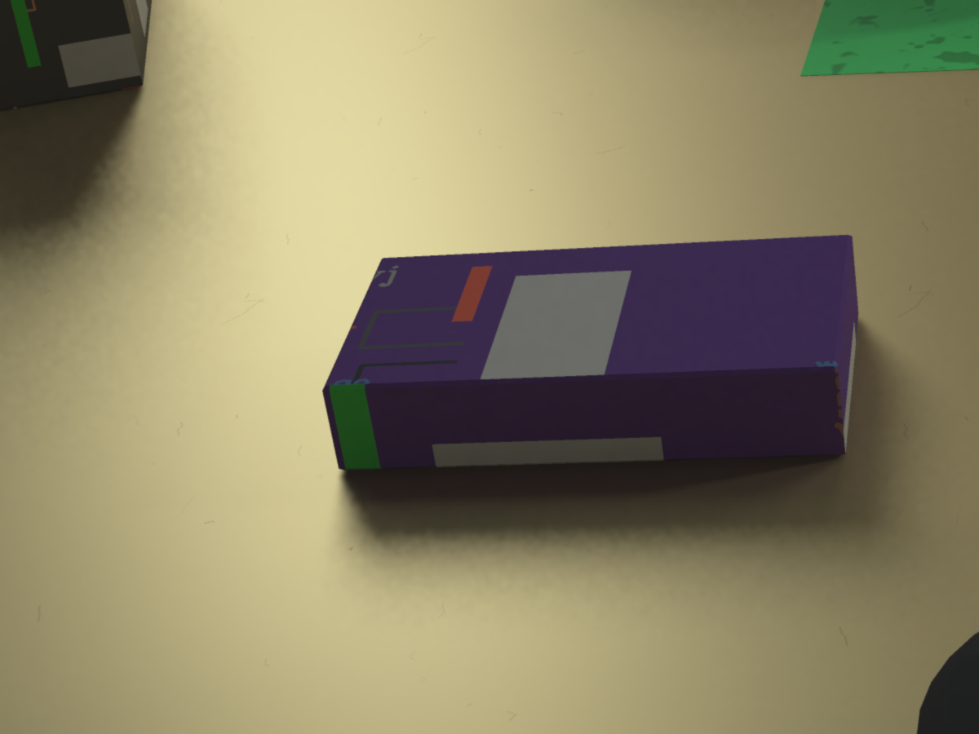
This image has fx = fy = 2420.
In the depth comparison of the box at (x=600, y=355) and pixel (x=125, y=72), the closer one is the box at (x=600, y=355).
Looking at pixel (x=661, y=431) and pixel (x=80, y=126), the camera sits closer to pixel (x=661, y=431).
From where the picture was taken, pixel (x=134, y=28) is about 70.1 cm away.
